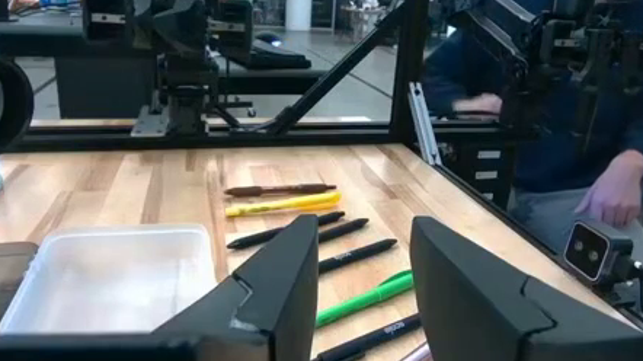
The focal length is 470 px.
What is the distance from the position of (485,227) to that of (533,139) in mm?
414

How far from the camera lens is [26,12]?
106.0cm

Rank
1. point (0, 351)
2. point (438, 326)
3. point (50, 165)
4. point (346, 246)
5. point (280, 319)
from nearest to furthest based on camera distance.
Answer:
point (0, 351)
point (280, 319)
point (438, 326)
point (346, 246)
point (50, 165)

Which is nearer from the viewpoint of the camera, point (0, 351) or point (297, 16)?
point (0, 351)

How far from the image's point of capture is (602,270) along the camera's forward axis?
42.3 centimetres

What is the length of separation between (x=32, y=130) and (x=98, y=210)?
0.910 ft

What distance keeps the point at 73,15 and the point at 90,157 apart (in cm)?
60.2

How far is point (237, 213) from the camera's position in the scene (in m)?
0.55

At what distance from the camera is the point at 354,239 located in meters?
0.51

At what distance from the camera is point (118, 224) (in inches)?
20.01

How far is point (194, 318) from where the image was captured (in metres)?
0.06

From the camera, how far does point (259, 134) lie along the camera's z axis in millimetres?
760

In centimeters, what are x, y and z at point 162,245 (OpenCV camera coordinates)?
(-14.2, 5.7, 42.5)

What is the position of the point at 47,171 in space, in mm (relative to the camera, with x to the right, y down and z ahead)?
(-358, -13, 612)

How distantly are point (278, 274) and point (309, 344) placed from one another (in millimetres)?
25

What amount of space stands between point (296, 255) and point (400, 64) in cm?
73.6

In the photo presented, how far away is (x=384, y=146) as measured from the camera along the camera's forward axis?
0.81m

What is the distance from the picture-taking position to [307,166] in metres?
0.70

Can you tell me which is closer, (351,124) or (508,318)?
(508,318)

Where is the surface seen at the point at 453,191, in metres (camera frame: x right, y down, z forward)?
(0.180, 0.014, 0.646)

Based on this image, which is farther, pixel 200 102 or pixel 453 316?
pixel 200 102

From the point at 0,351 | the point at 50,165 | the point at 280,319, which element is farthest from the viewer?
the point at 50,165

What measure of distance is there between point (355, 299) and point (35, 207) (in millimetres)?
373
